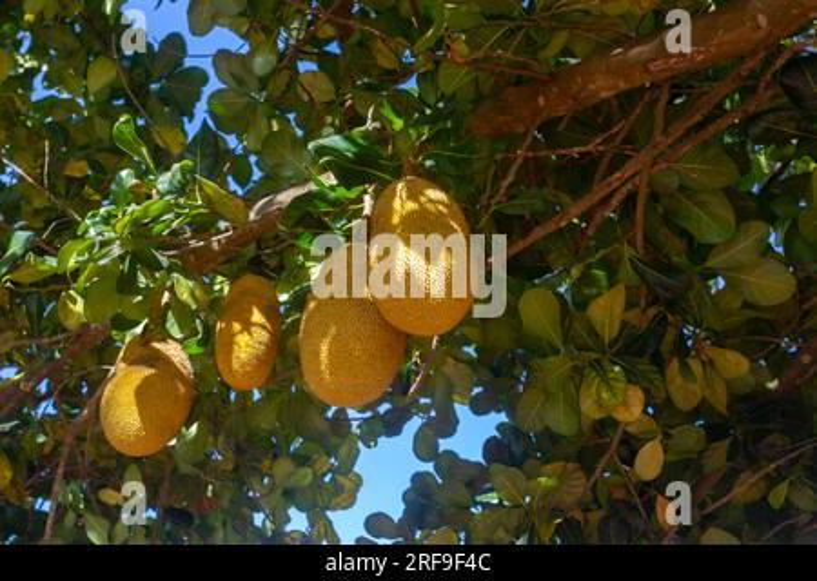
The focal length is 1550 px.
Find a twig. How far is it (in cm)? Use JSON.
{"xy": [638, 160], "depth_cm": 342.3}
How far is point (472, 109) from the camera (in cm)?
353.5
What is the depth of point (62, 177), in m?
4.229
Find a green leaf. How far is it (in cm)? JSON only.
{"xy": [551, 398], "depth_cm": 360.2}
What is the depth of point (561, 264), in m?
3.723
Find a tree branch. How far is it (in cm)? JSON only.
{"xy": [244, 233], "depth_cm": 343.9}
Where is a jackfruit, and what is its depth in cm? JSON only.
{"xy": [431, 271], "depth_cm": 300.4}
